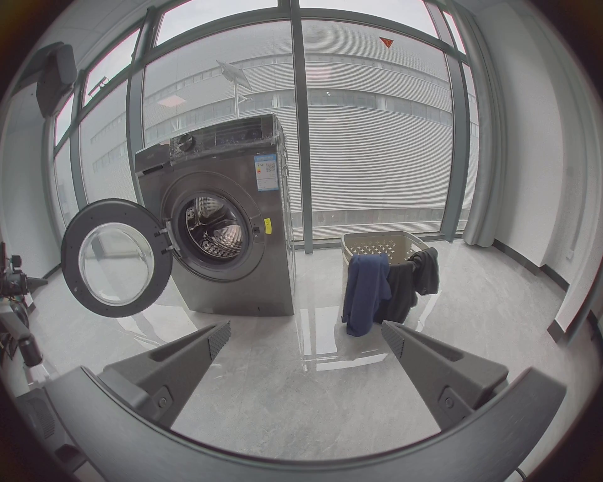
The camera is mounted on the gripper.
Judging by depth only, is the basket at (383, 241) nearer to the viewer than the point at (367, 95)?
Yep.
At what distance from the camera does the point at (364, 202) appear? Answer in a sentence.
The point at (364, 202) sits about 1340 mm away.
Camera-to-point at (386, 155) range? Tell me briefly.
1169 mm or so.
